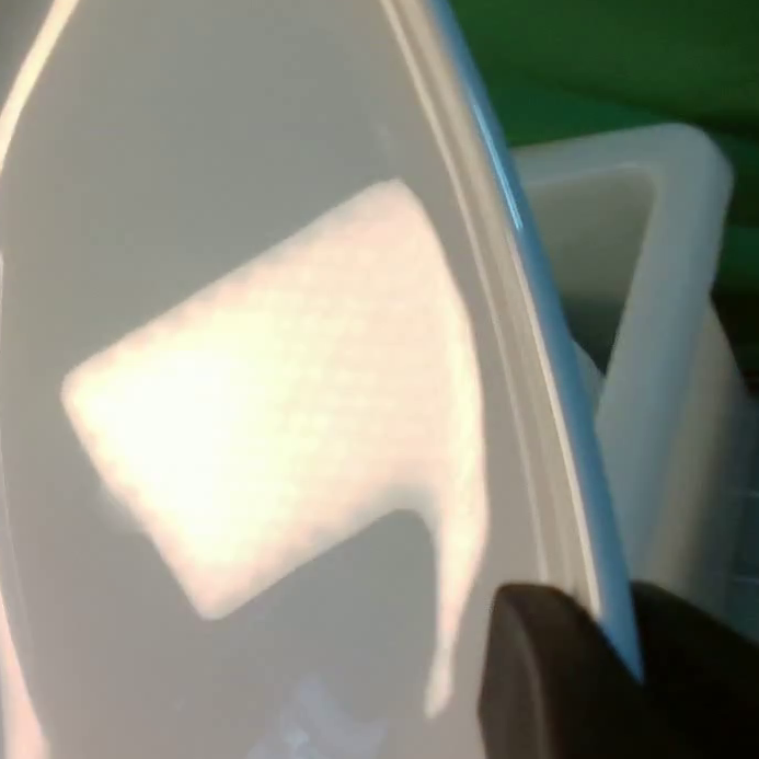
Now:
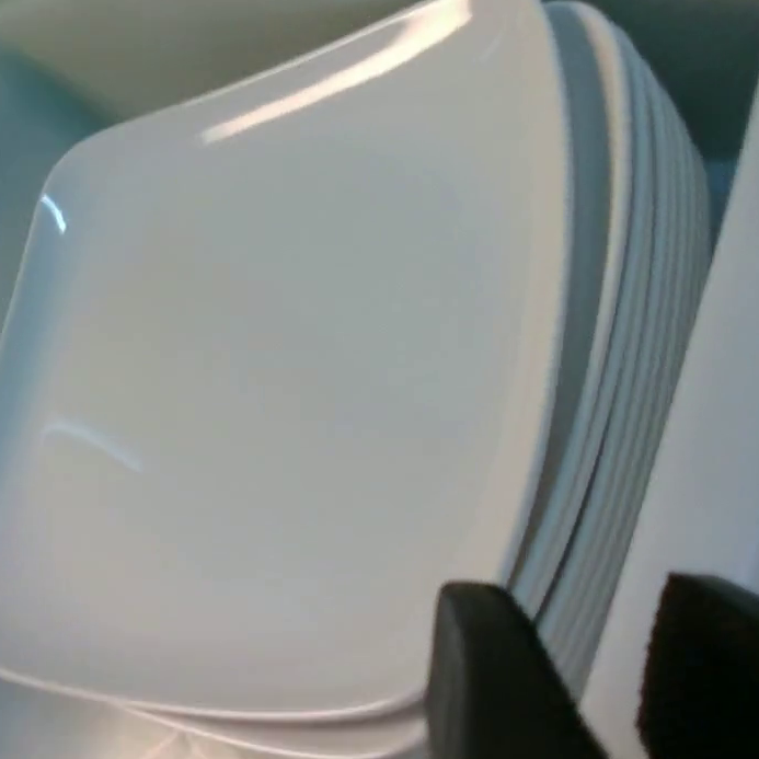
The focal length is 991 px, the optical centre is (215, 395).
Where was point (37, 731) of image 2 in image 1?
out of view
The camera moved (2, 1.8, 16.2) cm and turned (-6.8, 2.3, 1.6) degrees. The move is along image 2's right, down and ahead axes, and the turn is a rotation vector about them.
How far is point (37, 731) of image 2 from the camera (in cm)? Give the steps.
In image 1: out of view, so can't triangulate
Depth ≈ 43.1 cm
